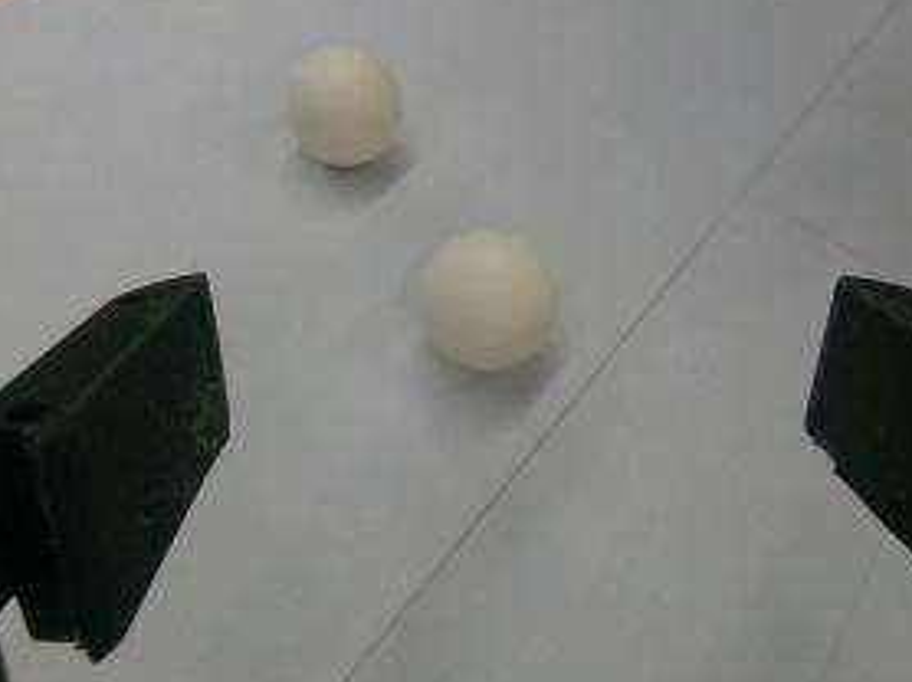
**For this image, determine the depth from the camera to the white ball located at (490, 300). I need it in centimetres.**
~19.0cm

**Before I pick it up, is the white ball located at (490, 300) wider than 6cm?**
nope

